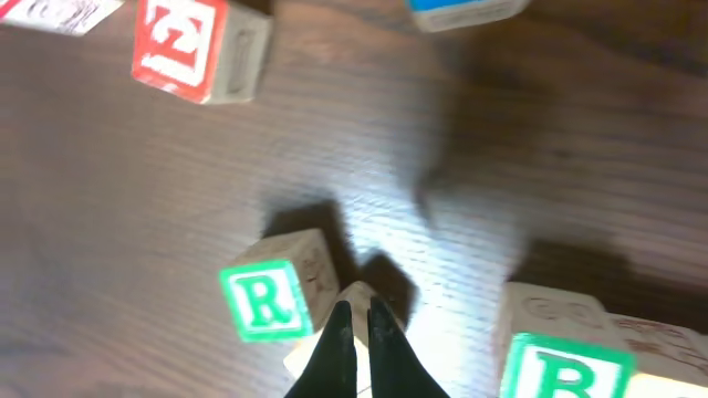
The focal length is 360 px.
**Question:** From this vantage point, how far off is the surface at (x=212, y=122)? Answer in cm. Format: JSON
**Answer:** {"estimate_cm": 14.6}

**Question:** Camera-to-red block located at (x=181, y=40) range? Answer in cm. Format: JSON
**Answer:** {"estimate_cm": 10.7}

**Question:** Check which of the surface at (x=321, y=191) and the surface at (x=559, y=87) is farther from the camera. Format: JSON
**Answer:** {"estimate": "surface at (x=321, y=191)"}

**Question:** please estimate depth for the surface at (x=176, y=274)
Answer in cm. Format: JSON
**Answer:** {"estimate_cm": 17.3}

